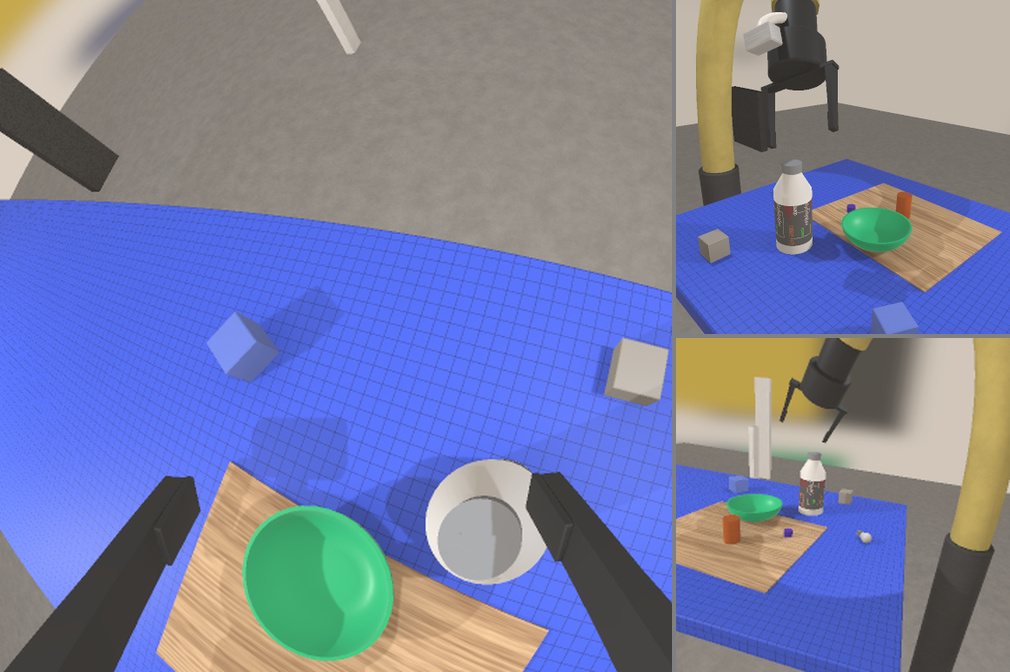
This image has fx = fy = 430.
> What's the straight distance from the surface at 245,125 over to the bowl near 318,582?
198.9 cm
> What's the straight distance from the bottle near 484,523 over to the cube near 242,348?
23.4 cm
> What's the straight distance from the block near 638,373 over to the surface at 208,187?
189.5 cm
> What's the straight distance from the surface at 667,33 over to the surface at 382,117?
130.5 cm
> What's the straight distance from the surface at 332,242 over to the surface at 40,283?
52.9 cm
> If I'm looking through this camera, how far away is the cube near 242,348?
32.6 cm
